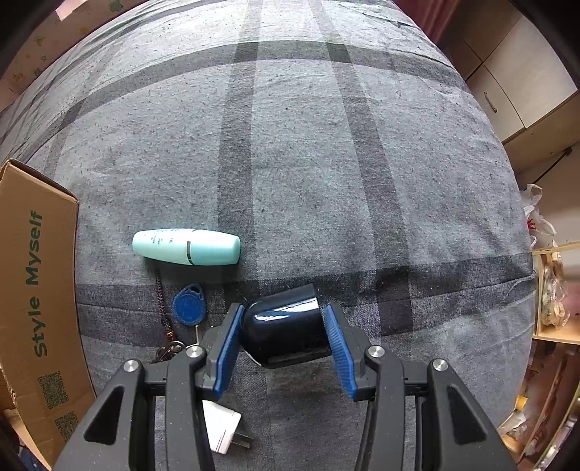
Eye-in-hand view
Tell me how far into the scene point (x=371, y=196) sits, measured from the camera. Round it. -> 6 inches
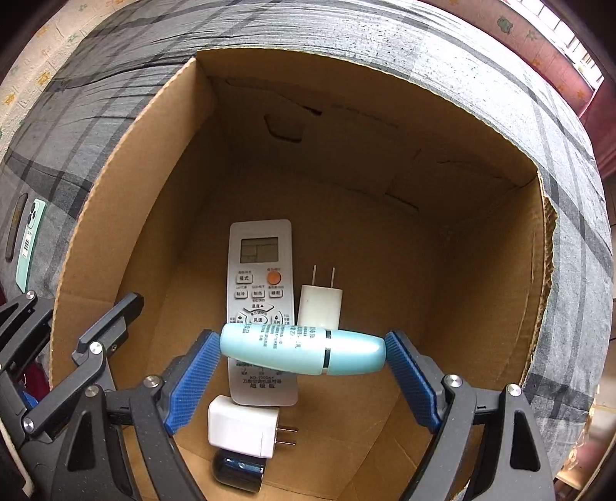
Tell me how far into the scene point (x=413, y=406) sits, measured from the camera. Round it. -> 3 inches
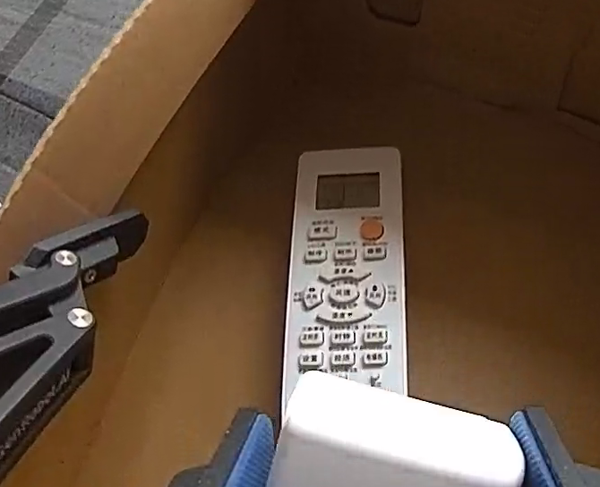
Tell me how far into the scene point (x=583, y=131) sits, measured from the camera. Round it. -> 9 inches
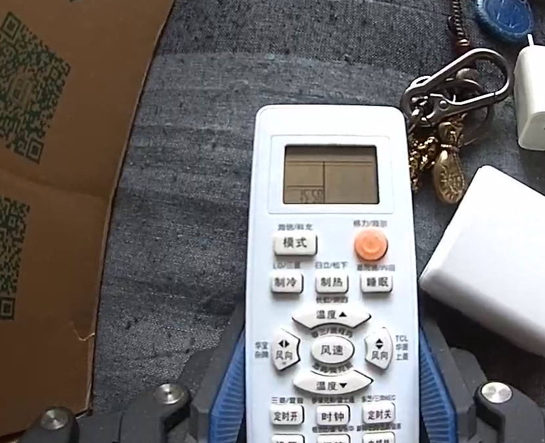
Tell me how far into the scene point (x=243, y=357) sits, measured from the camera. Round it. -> 4 inches
